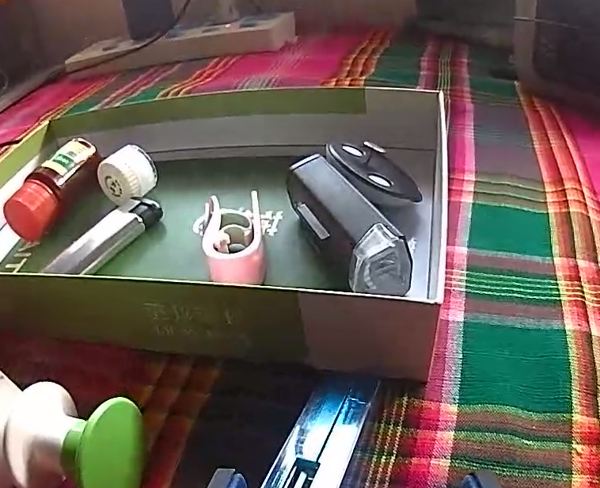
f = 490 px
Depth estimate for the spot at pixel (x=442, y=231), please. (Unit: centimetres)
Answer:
around 14.2 cm
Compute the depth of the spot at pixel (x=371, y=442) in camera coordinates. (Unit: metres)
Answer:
around 0.127 m
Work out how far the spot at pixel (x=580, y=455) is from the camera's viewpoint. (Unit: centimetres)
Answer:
around 11.3 cm
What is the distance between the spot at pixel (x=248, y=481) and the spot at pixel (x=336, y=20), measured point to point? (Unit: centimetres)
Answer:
around 51.1 cm
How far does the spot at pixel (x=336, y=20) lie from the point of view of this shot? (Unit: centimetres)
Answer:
around 51.6 cm
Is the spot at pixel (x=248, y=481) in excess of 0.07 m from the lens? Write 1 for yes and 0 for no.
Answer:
1
